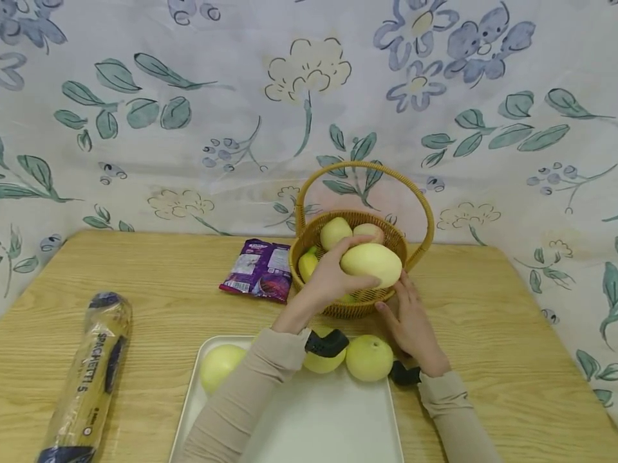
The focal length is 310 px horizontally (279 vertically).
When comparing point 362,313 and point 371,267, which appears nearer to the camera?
point 371,267

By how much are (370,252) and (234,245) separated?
365 mm

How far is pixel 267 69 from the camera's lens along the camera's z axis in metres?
0.447

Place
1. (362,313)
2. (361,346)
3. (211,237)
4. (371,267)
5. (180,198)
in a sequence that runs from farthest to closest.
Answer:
(211,237) > (180,198) > (362,313) > (361,346) > (371,267)

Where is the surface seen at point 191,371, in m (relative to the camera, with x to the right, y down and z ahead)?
(-0.181, 0.241, 0.480)

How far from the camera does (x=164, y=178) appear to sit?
0.594 m

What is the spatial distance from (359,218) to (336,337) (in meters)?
0.362

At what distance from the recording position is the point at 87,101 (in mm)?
482

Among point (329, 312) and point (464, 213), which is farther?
point (464, 213)

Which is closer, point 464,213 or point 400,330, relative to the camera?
point 400,330

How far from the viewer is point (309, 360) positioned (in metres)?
0.470

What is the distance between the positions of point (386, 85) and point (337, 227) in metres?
0.313

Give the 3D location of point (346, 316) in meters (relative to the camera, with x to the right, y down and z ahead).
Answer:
(0.070, 0.176, 0.566)

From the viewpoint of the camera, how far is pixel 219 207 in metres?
0.653

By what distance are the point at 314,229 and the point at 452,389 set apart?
397 mm

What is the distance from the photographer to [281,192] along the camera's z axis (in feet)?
2.085

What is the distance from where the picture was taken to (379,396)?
46.1 cm

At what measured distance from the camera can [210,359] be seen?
44.6 cm

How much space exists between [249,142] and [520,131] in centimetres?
46.8

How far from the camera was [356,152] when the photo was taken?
564 mm

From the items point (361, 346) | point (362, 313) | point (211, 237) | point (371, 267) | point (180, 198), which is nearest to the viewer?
point (371, 267)

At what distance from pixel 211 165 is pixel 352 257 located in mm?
330

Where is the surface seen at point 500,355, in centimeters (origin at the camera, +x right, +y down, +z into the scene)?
(33.7, 24.3, 52.4)
